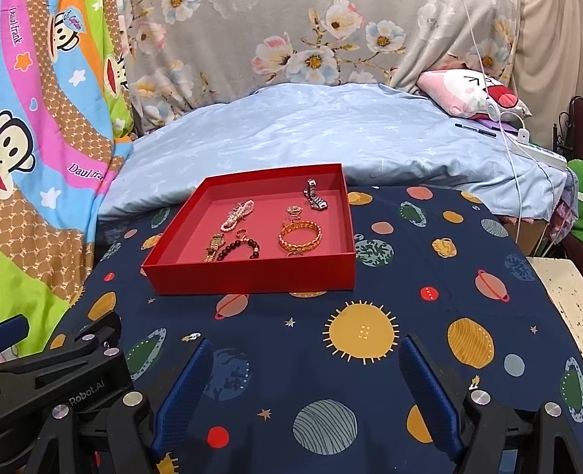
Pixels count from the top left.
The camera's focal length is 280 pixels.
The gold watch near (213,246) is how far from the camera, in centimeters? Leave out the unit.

37.9

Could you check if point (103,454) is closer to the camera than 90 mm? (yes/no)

no

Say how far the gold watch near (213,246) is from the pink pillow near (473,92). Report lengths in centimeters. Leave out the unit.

99.0

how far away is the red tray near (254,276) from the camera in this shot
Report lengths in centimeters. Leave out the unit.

28.5

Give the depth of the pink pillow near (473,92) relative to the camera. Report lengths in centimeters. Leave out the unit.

75.1

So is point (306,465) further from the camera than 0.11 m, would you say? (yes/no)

yes

